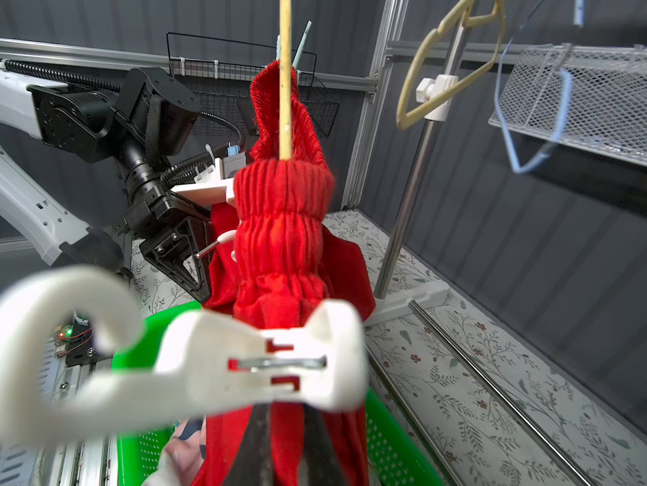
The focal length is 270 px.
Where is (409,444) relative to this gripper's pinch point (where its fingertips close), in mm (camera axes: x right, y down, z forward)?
(99, 146, 204)

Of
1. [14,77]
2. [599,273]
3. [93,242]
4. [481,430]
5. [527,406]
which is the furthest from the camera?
[599,273]

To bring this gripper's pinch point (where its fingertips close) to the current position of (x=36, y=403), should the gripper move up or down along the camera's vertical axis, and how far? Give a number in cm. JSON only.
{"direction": "up", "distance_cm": 1.9}

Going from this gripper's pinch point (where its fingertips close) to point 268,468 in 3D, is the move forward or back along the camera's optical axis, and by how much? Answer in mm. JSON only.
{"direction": "back", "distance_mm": 36}

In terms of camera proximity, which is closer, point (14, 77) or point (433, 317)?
point (14, 77)

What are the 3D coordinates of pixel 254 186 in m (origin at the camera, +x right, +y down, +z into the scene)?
(-0.027, -0.020, 0.100)

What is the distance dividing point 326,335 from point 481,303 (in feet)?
2.412

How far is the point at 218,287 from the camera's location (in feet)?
0.821

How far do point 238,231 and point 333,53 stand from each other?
81.8 centimetres

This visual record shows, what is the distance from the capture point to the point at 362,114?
89.7cm

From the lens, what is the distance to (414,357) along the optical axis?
1.687ft

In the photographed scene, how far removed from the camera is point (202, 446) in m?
0.273

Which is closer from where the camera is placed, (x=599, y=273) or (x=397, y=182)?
(x=599, y=273)

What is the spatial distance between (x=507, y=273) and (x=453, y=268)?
12.4 centimetres

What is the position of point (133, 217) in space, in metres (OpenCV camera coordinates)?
(-0.184, -0.023, 0.239)

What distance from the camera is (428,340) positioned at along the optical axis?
553mm

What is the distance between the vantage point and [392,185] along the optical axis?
891 millimetres

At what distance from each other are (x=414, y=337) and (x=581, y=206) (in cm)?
35.4

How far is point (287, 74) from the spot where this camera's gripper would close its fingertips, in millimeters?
121

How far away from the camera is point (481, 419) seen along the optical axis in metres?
0.447

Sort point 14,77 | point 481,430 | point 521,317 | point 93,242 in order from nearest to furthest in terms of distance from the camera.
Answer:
point 14,77 < point 93,242 < point 481,430 < point 521,317

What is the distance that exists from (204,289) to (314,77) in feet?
2.225

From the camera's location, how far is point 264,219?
0.099 meters

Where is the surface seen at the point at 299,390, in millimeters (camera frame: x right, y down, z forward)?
(-7, 37, 74)

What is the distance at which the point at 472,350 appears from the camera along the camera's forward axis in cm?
55.2

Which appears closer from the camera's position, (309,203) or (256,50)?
(309,203)

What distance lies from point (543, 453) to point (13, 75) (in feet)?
2.630
